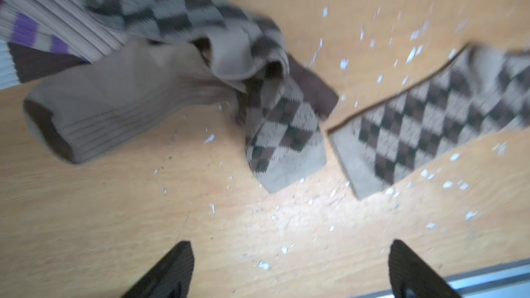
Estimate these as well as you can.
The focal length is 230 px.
Aligning with the maroon-beige purple-striped sock @ (23, 27). Lateral correction? Vertical correction?
[a] 200 mm left; 70 mm down
[b] 200 mm right; 70 mm up
[c] 200 mm left; 70 mm up
[d] 200 mm right; 70 mm down
c
What forward advance puts the fingertips level with the plain tan brown-cuffed sock @ (121, 108)?
[a] 94 mm
[b] 139 mm
b
the tan-brown argyle sock @ (461, 108) less than 190 mm from the end effector fingertips
[a] No
[b] Yes
a
Is the plain tan brown-cuffed sock @ (121, 108) right of the gripper or left of it?
[a] right
[b] left
b
Tell me the along-axis distance from the gripper's tips to the maroon-beige purple-striped sock @ (23, 27).
[a] 176 mm
[b] 125 mm
b
